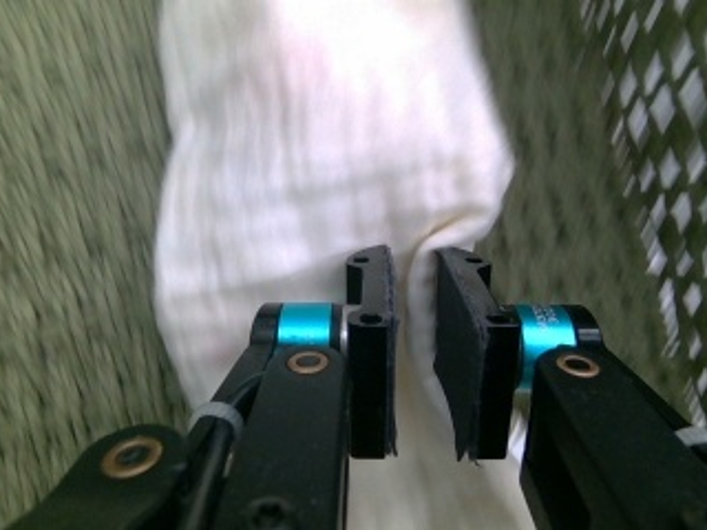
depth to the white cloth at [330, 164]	0.11 m
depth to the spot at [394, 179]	0.11 m
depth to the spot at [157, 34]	0.13 m
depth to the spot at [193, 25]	0.12 m
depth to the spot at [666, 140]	0.13 m
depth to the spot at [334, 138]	0.11 m
